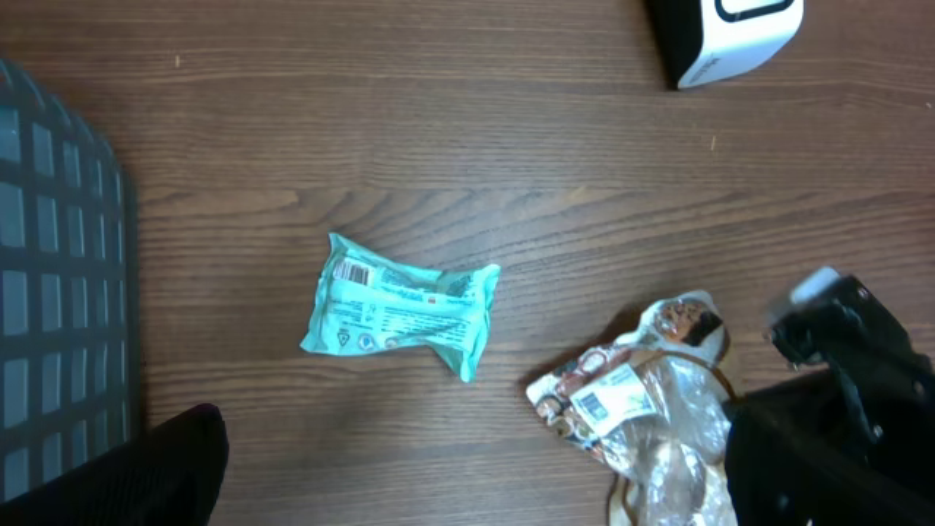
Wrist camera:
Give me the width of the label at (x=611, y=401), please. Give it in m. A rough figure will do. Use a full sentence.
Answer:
From the image, the width of the label at (x=611, y=401) is estimated at 0.05 m.
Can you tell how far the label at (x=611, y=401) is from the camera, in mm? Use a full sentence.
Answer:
The distance from the camera to the label at (x=611, y=401) is 348 mm.
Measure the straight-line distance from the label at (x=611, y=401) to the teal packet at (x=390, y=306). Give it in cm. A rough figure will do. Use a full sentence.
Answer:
The distance from the label at (x=611, y=401) to the teal packet at (x=390, y=306) is 17 cm.
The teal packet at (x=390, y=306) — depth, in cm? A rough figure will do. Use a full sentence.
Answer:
The depth of the teal packet at (x=390, y=306) is 33 cm.
